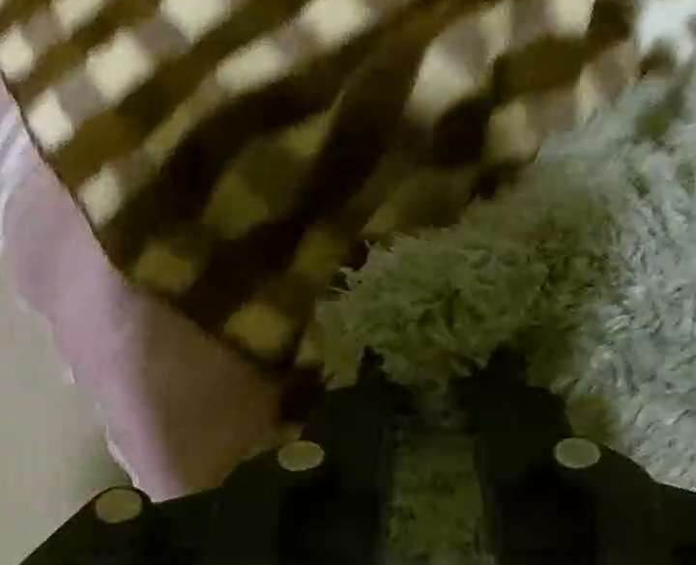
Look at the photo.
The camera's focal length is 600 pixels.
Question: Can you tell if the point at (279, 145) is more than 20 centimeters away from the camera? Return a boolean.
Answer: false

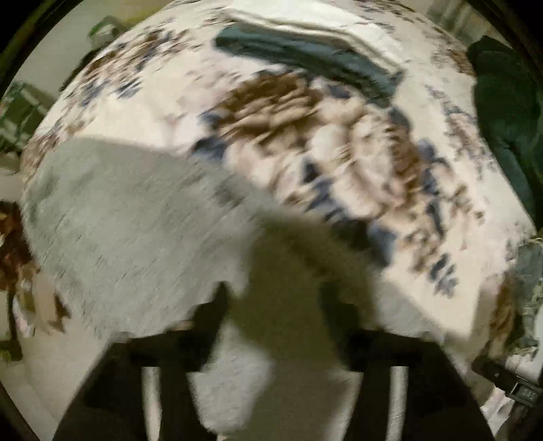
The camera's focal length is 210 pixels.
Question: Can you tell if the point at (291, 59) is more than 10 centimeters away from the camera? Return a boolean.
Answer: true

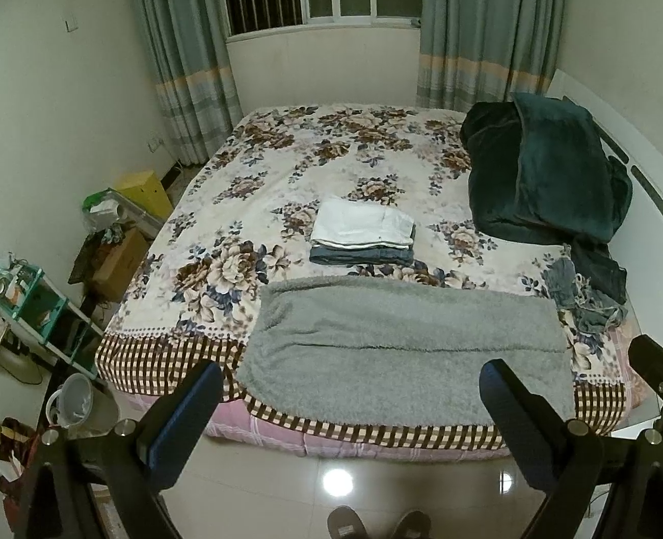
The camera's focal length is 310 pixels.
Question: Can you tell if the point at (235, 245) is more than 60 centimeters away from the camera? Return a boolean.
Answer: true

